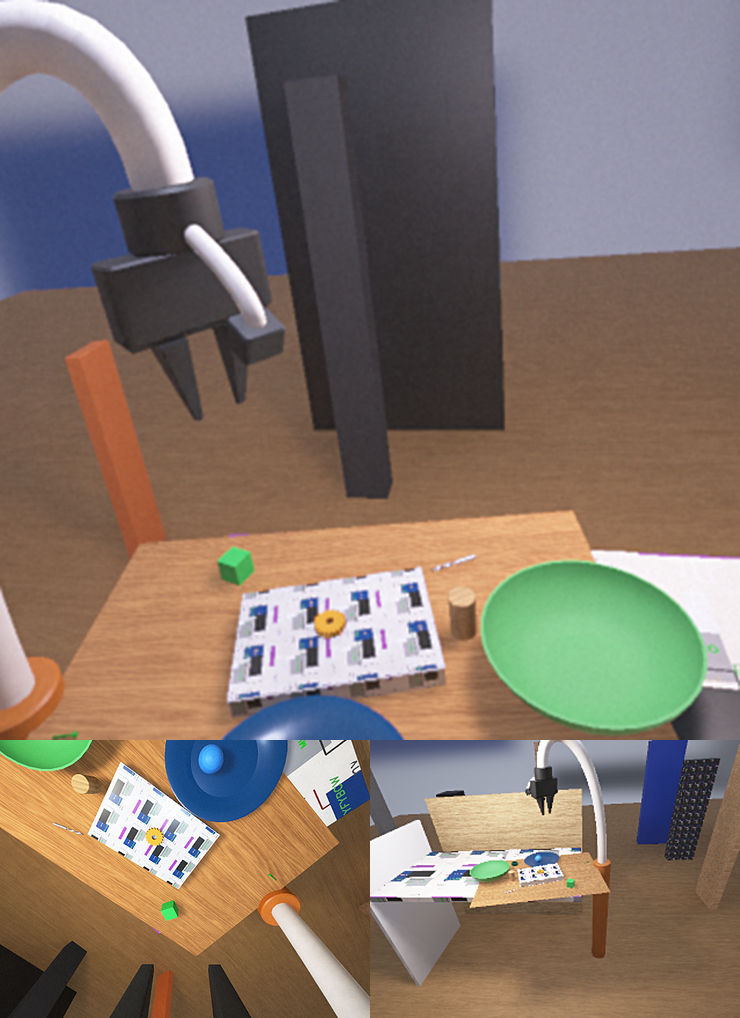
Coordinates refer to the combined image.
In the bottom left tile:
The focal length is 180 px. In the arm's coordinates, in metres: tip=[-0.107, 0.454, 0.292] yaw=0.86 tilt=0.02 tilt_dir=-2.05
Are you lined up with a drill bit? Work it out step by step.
Drill bit: pixel (66, 829)
Going straight down, the gripper lands at: (185, 845)
Gap right in the image ≈ -0.236 m
Gap up in the image ≈ 0.026 m
Image right, in the arm's axes = (cos(yaw), sin(yaw)) = (cos(0.86), sin(0.86)) = (0.652, 0.758)
Image up, in the arm's axes = (-sin(yaw), cos(yaw)) = (-0.758, 0.652)
Move = gap right * image right + gap up * image up = -0.236 * (0.652, 0.758) + 0.026 * (-0.758, 0.652) = (-0.174, -0.162) m
New position = tip + move = (-0.107, 0.454) + (-0.174, -0.162) = (-0.281, 0.292) m
Distance to move = sqrt((-0.174)^2 + (-0.162)^2) = 0.238 m
Lined up (within 0.02 m)? 0.238 >= 0.02, so no
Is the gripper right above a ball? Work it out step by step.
Ball: pixel (211, 759)
Going straight down, the gripper lands at: (185, 845)
Gap right in the image ≈ 0.037 m
Gap up in the image ≈ 0.139 m
Image right, in the arm's axes = (cos(yaw), sin(yaw)) = (cos(0.86), sin(0.86)) = (0.652, 0.758)
Image up, in the arm's axes = (-sin(yaw), cos(yaw)) = (-0.758, 0.652)
Move = gap right * image right + gap up * image up = 0.037 * (0.652, 0.758) + 0.139 * (-0.758, 0.652) = (-0.081, 0.119) m
New position = tip + move = (-0.107, 0.454) + (-0.081, 0.119) = (-0.188, 0.573) m
Distance to move = sqrt((-0.081)^2 + 0.119^2) = 0.144 m
Lined up (within 0.02 m)? 0.144 >= 0.02, so no
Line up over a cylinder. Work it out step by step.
Cylinder: pixel (86, 784)
Going straight down, the gripper lands at: (185, 845)
Gap right in the image ≈ -0.158 m
Gap up in the image ≈ 0.104 m
Image right, in the arm's axes = (cos(yaw), sin(yaw)) = (cos(0.86), sin(0.86)) = (0.652, 0.758)
Image up, in the arm's axes = (-sin(yaw), cos(yaw)) = (-0.758, 0.652)
Move = gap right * image right + gap up * image up = -0.158 * (0.652, 0.758) + 0.104 * (-0.758, 0.652) = (-0.182, -0.052) m
New position = tip + move = (-0.107, 0.454) + (-0.182, -0.052) = (-0.289, 0.402) m
Distance to move = sqrt((-0.182)^2 + (-0.052)^2) = 0.189 m
Lined up already (within 0.02 m)? 0.189 >= 0.02, so no
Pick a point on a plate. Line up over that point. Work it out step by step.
Plate: pixel (233, 781)
Going straight down, the gripper lands at: (185, 845)
Gap right in the image ≈ 0.083 m
Gap up in the image ≈ 0.111 m
Image right, in the arm's axes = (cos(yaw), sin(yaw)) = (cos(0.86), sin(0.86)) = (0.652, 0.758)
Image up, in the arm's axes = (-sin(yaw), cos(yaw)) = (-0.758, 0.652)
Move = gap right * image right + gap up * image up = 0.083 * (0.652, 0.758) + 0.111 * (-0.758, 0.652) = (-0.030, 0.135) m
New position = tip + move = (-0.107, 0.454) + (-0.030, 0.135) = (-0.137, 0.589) m
Distance to move = sqrt((-0.030)^2 + 0.135^2) = 0.138 m
Lined up already (within 0.02 m)? 0.138 >= 0.02, so no
